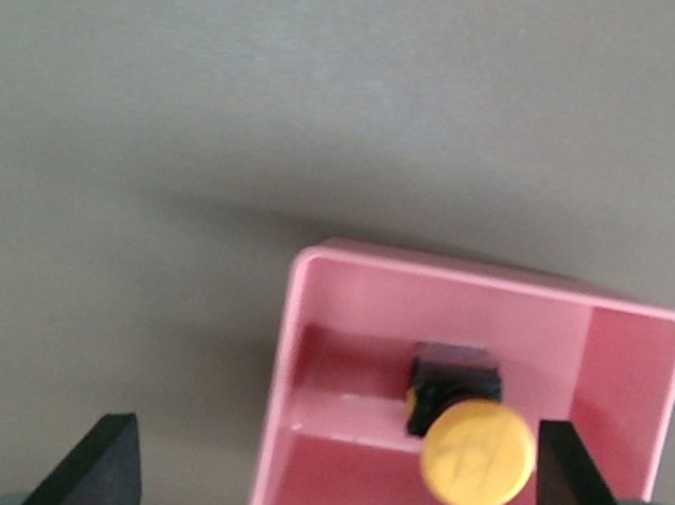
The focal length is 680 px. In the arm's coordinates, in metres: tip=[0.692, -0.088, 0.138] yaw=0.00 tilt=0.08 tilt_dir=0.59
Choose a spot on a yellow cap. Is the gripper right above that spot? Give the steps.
Yellow cap: at (480, 448)
Spot straight below the gripper: (341, 299)
Gap right in the picture ≈ 0.046 m
Gap up in the picture ≈ -0.035 m
Picture right, in the arm's axes = (cos(yaw), sin(yaw)) = (cos(0.00), sin(0.00)) = (1.000, 0.000)
Picture up, in the arm's axes = (-sin(yaw), cos(yaw)) = (0.000, 1.000)
Move = gap right × picture right + gap up × picture up = 0.046 × (1.000, 0.000) + (-0.035) × (0.000, 1.000) = (0.046, -0.035) m
New position = tip + move = (0.692, -0.088) + (0.046, -0.035) = (0.738, -0.123) m
Length of the move = √(0.046² + (-0.035)²) = 0.058 m
Lined up (within 0.02 m)? 0.058 ≥ 0.02, so no
